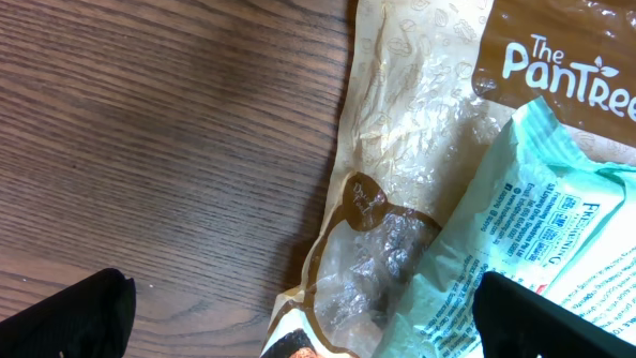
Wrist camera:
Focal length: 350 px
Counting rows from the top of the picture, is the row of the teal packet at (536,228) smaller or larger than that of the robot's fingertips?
smaller
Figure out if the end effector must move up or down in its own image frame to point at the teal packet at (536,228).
up
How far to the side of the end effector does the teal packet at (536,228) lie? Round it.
0.07 m right
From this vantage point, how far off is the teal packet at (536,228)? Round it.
0.09 m
